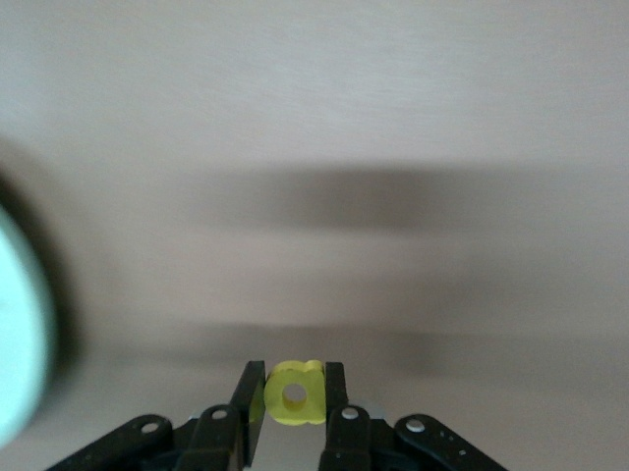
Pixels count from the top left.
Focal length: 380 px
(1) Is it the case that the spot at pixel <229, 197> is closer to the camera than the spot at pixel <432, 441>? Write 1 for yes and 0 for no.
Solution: 0
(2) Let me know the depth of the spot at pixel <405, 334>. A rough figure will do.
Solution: 8 inches
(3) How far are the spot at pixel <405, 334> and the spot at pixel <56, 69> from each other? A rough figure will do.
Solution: 8 inches
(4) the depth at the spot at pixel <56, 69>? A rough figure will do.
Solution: 7 inches
